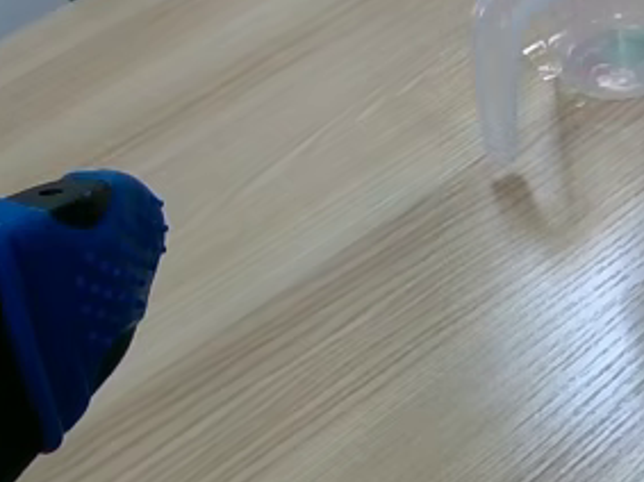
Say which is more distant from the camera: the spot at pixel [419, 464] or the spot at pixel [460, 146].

Probably the spot at pixel [460, 146].

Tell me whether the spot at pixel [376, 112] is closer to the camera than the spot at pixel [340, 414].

Nope.

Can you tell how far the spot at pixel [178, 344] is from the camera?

I'd estimate 421 millimetres.

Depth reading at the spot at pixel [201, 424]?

I'd say 386 millimetres.

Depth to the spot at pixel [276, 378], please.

That's 388 millimetres.

